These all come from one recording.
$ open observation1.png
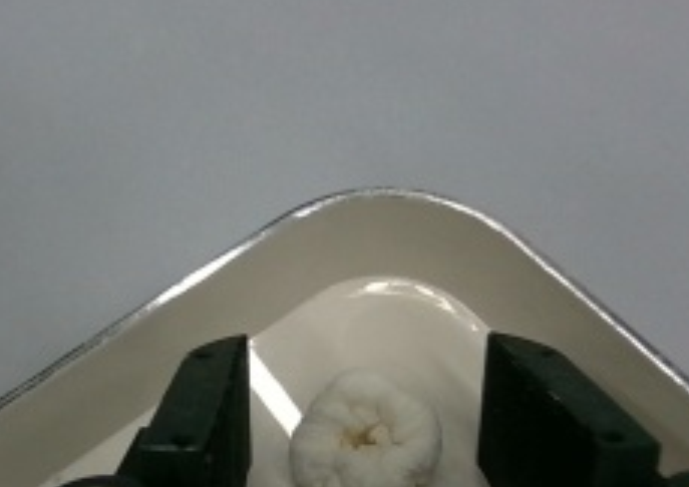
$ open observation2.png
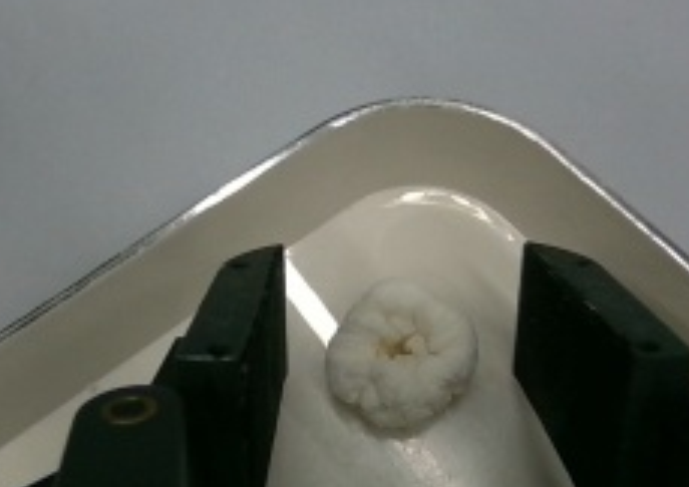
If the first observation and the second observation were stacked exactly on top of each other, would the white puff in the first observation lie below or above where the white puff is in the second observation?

Below

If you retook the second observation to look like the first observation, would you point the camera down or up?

Up

